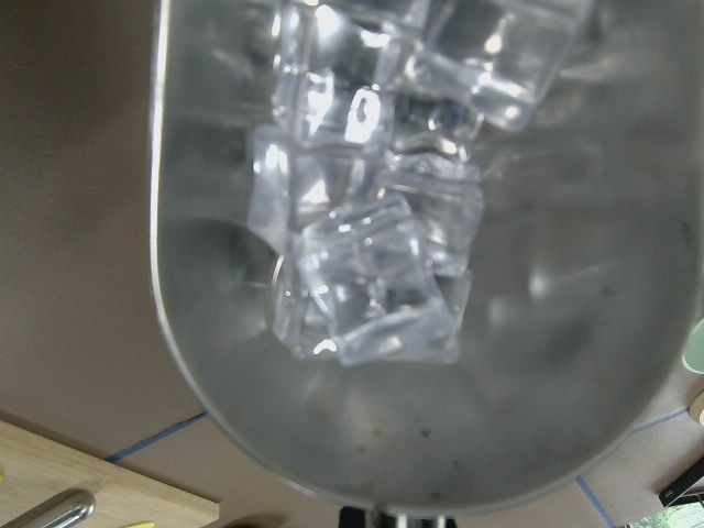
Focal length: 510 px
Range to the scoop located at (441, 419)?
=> approximately 16.4 cm
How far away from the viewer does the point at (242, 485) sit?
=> approximately 53.8 cm
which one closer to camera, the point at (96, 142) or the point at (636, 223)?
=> the point at (636, 223)
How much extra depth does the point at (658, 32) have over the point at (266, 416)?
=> approximately 4.2 cm
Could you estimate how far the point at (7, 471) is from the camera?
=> approximately 41.1 cm
